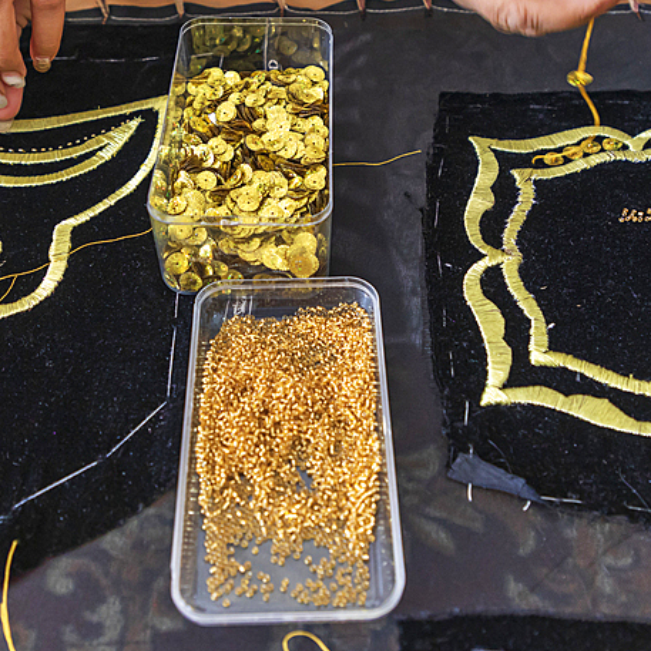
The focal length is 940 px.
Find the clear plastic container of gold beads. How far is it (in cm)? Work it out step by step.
Pixel: (288, 457)
Opposite edges: (285, 620), (288, 281)
Size in pixels = √((288 − 285)² + (620 − 281)²) = 339 px
Actual size ≈ 13.5 cm
Depth = focal length × actual size / size in pixels = 940 × 13.5 / 339 = 37.4 cm
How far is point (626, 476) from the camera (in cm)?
37.2
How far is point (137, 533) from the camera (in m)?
0.362
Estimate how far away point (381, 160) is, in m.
0.478
